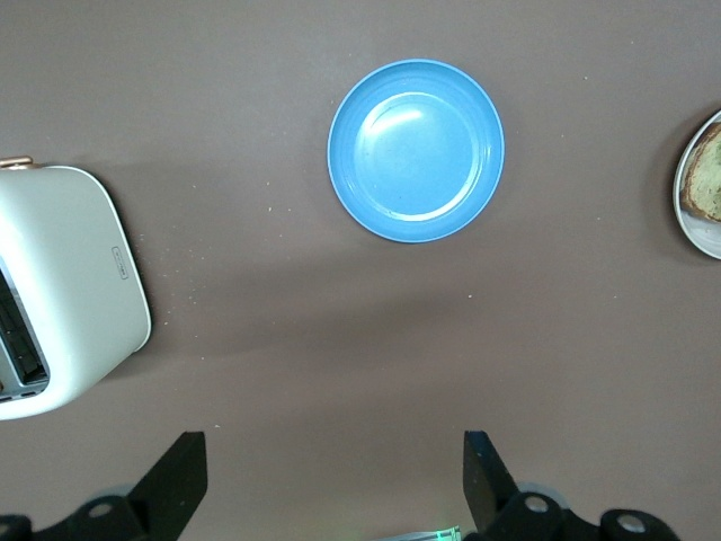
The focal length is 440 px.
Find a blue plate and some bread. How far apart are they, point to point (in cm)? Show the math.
Blue plate: pixel (417, 135), depth ≈ 49.4 cm
Bread: pixel (702, 180), depth ≈ 49.7 cm
Offset in the image plane ≈ 33.2 cm
Depth offset = 49.7 - 49.4 = 0.3 cm
Distance = sqrt(offset in the image plane^2 + depth offset^2) = sqrt(33.2^2 + 0.3^2) = 33.2 cm
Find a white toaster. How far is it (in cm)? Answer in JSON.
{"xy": [73, 304], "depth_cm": 39.6}
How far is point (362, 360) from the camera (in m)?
0.570
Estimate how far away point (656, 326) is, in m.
0.575
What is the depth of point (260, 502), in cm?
62.0
